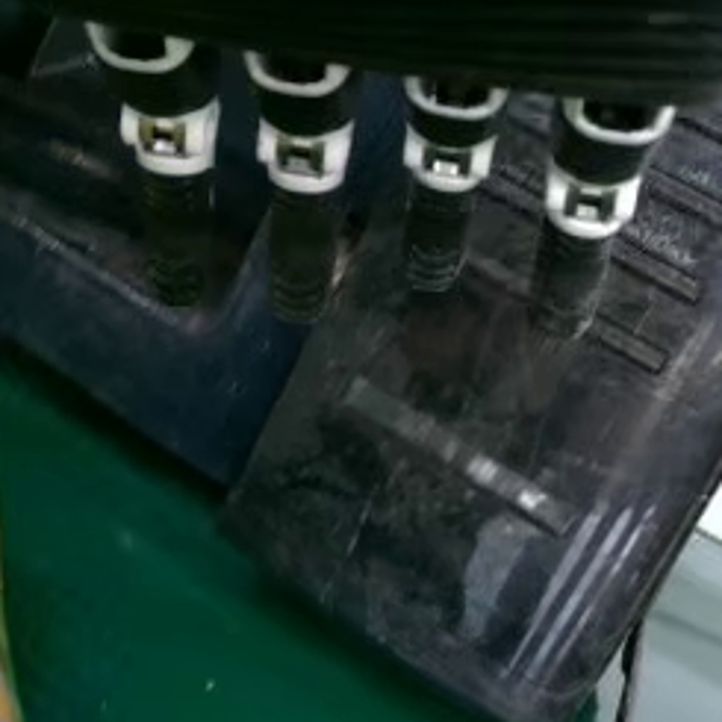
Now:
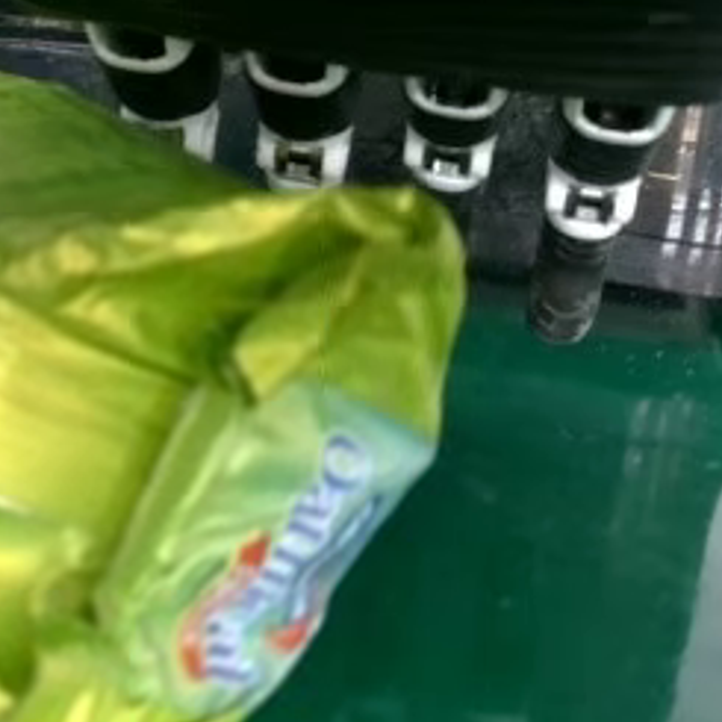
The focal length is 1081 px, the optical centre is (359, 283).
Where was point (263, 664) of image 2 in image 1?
out of view
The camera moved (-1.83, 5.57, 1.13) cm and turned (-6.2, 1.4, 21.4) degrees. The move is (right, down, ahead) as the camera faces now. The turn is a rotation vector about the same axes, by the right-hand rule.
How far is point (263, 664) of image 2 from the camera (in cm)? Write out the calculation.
In image 1: out of view, so can't triangulate
Depth by eye ≈ 8.8 cm
